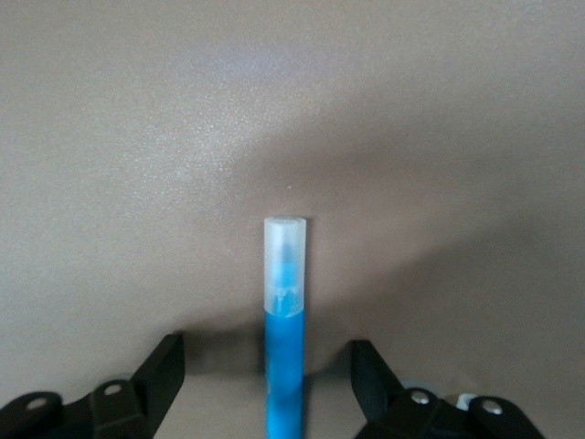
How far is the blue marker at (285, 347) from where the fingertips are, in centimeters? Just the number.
3.0

